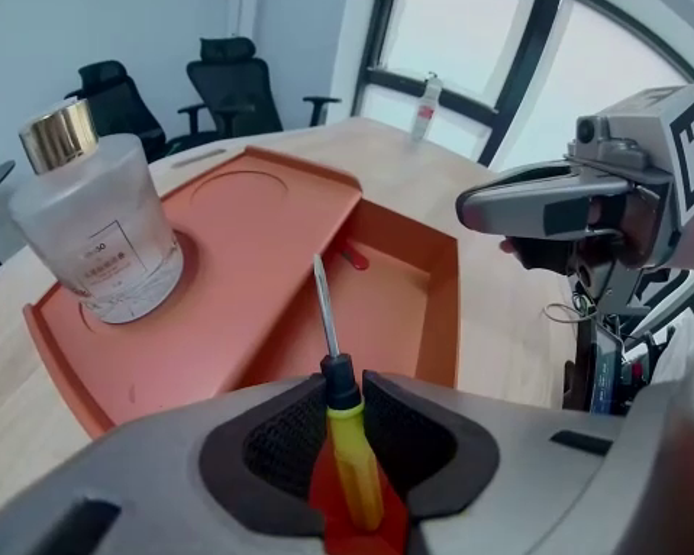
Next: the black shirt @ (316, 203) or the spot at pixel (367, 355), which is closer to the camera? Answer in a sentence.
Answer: I don't see the black shirt anywhere in the frame.
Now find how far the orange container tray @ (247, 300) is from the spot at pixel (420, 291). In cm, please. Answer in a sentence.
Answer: Measured in 3D, the distance from the spot at pixel (420, 291) to the orange container tray @ (247, 300) is 17.0 centimetres.
